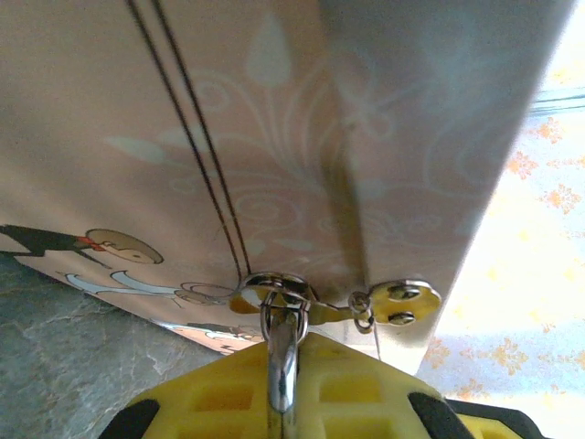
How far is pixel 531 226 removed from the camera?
2.193 feet

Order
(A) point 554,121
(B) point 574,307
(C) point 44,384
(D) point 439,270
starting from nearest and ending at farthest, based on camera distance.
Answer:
1. (D) point 439,270
2. (C) point 44,384
3. (B) point 574,307
4. (A) point 554,121

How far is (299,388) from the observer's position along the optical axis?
0.064m

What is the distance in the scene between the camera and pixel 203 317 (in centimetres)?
10.5

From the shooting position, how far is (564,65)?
0.639m

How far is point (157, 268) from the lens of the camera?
0.243 ft

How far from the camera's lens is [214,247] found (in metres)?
0.063

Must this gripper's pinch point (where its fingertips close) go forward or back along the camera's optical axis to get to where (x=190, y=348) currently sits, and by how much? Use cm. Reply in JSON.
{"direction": "forward", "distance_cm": 5.2}

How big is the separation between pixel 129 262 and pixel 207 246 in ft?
0.068

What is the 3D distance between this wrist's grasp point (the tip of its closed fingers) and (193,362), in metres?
0.072

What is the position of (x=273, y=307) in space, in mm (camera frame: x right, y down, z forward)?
(-3, 18, 74)

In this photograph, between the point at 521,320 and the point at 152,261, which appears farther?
the point at 521,320

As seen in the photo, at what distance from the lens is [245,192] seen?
4.9cm

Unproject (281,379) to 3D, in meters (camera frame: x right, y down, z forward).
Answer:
(-0.001, 0.026, 0.060)

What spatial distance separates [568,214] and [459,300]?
0.256 metres

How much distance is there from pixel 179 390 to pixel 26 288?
1.76 inches

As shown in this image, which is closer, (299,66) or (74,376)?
(299,66)

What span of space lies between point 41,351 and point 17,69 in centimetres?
7.2

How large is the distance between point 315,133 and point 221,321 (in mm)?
80

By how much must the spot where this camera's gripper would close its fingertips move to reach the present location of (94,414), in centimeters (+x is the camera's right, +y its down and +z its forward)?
(-5.4, 1.9, 0.4)

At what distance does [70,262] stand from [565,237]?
79.5 cm

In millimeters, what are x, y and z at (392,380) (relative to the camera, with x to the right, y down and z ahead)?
(20, 30, 67)

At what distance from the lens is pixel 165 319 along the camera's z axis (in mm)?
115

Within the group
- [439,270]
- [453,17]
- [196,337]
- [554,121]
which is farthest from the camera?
[554,121]

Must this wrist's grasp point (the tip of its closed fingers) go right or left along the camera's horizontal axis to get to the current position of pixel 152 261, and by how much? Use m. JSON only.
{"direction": "left", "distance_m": 0.028}

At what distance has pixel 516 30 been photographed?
0.030 m
